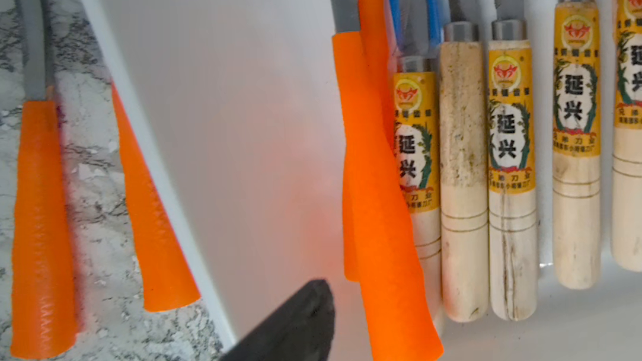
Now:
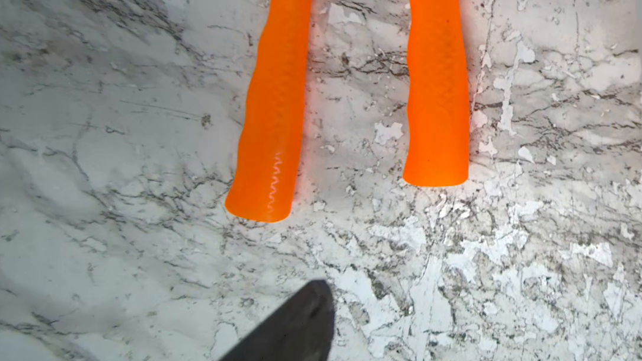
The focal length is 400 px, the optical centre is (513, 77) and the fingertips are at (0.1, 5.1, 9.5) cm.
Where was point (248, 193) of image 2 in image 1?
[24, 336]
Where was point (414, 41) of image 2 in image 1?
[129, 191]
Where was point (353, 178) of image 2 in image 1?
[124, 305]
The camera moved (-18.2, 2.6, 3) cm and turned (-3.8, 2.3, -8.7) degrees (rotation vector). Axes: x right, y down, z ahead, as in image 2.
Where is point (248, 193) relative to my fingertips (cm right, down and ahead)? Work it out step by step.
Match in image 1: (24, 336)
Lens distortion: small
With the camera's turn undone = (24, 336) rotated by (3.8, -2.3, 8.7) degrees = (-33, 234)
Disparity in x = -33 - 248 = -281 px
Pixels from centre = -33 - 513 = -546 px
Depth = (focal length · move right - pixels from centre · move ahead) / disparity = (400 · (-18.2) - (-546) · 3) / (-281) = (-7280 - (-1638)) / (-281) = -5642 / (-281) = 20.1 cm
Right of the camera ≈ -13.4 cm
Down from the camera ≈ 5.4 cm
Offset = (right, down, depth) - fingertips = (-13.4, 5.4, 20.1) - (0.1, 5.1, 9.5) = (-13.5, 0.3, 10.6) cm
Is that point where the fingertips would close? no
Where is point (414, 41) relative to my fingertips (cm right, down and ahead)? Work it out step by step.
Match in image 1: (129, 191)
Lens distortion: small
With the camera's turn undone = (129, 191) rotated by (3.8, -2.3, 8.7) degrees = (90, 105)
Disparity in x = 90 - 414 = -324 px
Pixels from centre = 90 - 513 = -423 px
Depth = (focal length · move right - pixels from centre · move ahead) / disparity = (400 · (-18.2) - (-423) · 3) / (-324) = (-7280 - (-1269)) / (-324) = -6011 / (-324) = 18.6 cm
Right of the camera = (x - centre x) · depth / focal length = (414 - 513) · 18.6 / 400 = -4.6 cm
Down from the camera = (y - centre y) · depth / focal length = (41 - 77) · 18.6 / 400 = -1.7 cm
Offset = (right, down, depth) - fingertips = (-4.6, -1.7, 18.6) - (0.1, 5.1, 9.5) = (-4.7, -6.8, 9.1) cm
Is that point where the fingertips would close? no
